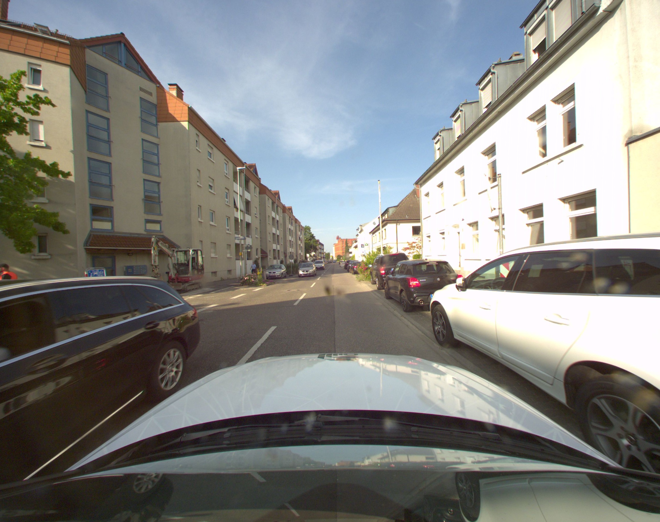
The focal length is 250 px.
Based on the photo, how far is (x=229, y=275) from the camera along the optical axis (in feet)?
80.4

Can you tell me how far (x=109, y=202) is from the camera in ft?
51.1

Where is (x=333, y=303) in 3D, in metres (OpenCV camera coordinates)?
(-0.03, 1.54, 8.74)

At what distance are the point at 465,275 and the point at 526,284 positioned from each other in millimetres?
1246

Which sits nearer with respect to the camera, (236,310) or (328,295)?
(236,310)

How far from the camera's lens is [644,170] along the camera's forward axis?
5.73 meters

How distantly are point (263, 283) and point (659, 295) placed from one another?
1712 centimetres

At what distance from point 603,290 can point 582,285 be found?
6.1 inches

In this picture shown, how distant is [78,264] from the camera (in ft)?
42.8

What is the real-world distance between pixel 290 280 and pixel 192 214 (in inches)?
348

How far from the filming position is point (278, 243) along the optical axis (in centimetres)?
4722

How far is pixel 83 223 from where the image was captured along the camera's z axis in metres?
13.8

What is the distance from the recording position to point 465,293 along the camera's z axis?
3.45 m

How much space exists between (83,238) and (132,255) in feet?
9.85

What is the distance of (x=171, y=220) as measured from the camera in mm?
18077

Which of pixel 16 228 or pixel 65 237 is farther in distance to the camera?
pixel 65 237

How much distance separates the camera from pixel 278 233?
153 ft

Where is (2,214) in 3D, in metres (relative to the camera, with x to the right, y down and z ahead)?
(-12.66, -1.70, 9.40)

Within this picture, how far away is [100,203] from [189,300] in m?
17.3

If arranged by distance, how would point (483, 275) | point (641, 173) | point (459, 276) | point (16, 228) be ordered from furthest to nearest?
point (16, 228) > point (641, 173) > point (459, 276) > point (483, 275)

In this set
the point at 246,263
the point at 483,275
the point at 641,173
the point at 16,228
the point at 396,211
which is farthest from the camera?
the point at 396,211

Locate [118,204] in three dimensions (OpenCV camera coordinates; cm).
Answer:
(-1397, -352, 1596)
